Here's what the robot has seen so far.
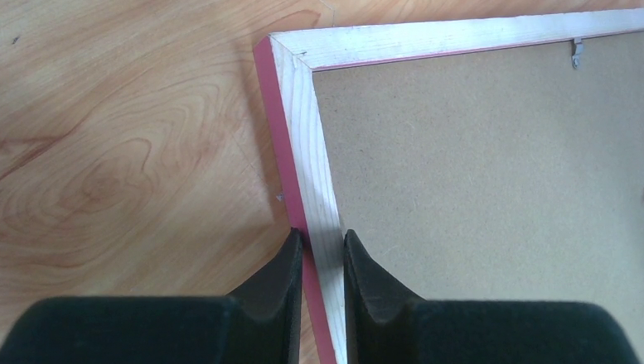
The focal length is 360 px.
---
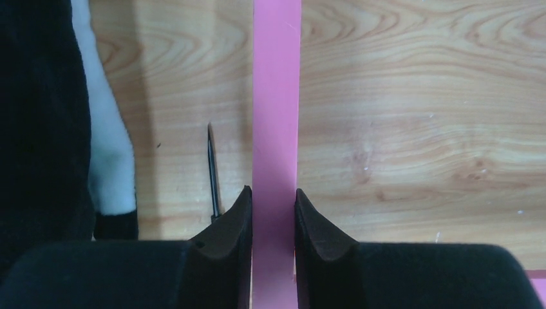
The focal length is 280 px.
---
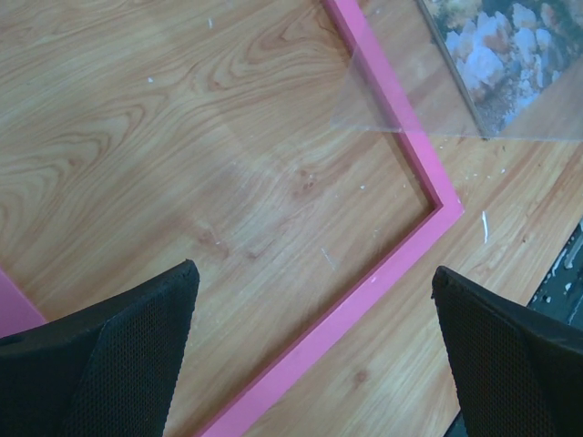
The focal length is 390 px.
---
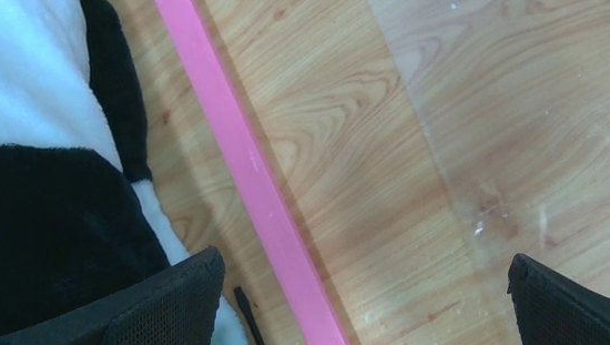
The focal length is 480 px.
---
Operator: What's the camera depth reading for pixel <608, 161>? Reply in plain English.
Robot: About 9.2 in from the camera.
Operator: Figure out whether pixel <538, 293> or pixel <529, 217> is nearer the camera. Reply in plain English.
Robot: I'd say pixel <538, 293>.
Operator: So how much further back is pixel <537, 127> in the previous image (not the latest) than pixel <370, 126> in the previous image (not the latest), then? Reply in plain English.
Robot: Roughly 4.1 in farther from the camera.
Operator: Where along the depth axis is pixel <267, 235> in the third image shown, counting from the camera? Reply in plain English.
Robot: The camera is 11.8 in from pixel <267, 235> in the third image shown.
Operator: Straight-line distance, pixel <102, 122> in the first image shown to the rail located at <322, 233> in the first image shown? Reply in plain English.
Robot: Looks like 3.5 in.
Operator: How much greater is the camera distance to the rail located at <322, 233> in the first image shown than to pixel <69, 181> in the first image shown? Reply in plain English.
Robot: 1.0 in.
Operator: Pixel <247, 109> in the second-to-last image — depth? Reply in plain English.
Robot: It's roughly 11.8 in from the lens.
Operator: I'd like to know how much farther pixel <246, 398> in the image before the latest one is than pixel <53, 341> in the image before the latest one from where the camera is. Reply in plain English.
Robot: Depth difference is 7.3 in.
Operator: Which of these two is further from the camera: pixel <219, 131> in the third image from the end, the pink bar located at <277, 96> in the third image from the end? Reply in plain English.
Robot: Pixel <219, 131> in the third image from the end lies farther out.
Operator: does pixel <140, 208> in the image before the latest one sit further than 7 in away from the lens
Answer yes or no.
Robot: Yes
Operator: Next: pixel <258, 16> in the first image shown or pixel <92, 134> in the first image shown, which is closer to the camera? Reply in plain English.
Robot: It's pixel <92, 134> in the first image shown.
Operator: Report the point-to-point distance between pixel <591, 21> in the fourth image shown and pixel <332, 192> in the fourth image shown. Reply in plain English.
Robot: Just about 6.6 in.
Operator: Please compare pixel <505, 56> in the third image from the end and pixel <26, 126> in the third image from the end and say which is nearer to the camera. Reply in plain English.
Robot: It looks like pixel <26, 126> in the third image from the end is nearer.
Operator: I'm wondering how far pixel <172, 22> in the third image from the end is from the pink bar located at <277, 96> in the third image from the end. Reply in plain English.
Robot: Somewhere around 4.4 in.
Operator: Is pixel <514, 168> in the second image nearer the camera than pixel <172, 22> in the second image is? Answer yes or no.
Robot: No
